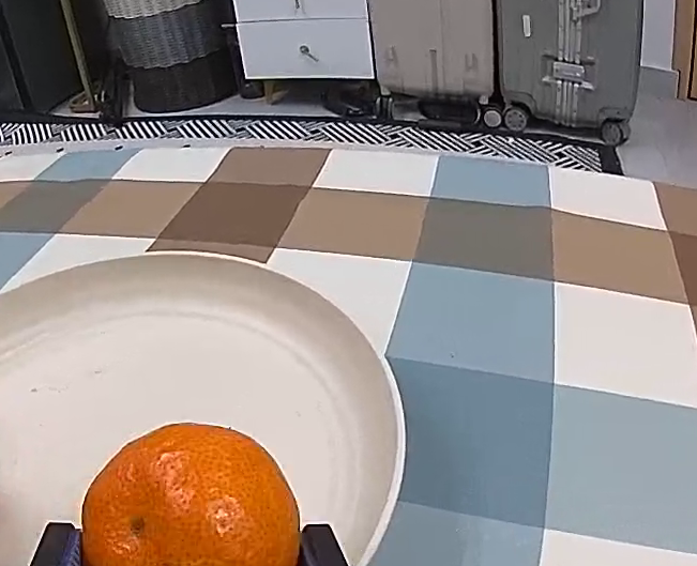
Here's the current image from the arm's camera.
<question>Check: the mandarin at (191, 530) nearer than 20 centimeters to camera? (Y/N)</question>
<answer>Y.</answer>
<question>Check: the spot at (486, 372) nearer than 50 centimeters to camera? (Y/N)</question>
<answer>Y.</answer>
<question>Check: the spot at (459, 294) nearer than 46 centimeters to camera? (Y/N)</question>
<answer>Y.</answer>
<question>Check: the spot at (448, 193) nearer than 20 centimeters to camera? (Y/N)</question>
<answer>N.</answer>
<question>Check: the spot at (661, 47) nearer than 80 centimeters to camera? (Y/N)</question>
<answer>N.</answer>
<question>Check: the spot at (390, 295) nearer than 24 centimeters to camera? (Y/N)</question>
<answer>N.</answer>
